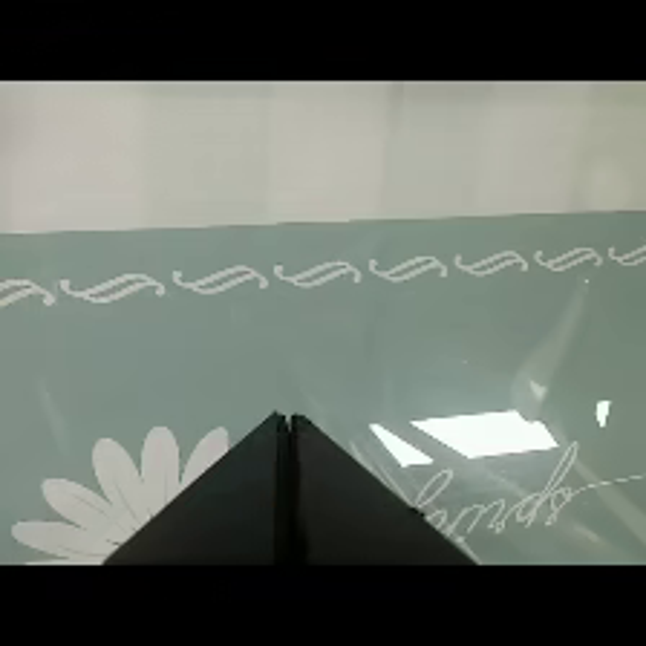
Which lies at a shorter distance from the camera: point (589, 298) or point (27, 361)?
Point (27, 361) is the nearer one.

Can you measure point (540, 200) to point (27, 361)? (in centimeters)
Roughly 19.5 cm in a straight line.

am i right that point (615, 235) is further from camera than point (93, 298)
yes

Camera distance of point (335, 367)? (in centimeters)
Maybe 26.4 cm.

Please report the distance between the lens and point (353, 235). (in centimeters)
Roughly 24.6 cm.

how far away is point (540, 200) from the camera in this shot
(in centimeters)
I'd estimate 26.5 cm.

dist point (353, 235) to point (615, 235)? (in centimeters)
It comes to 11.5 cm.

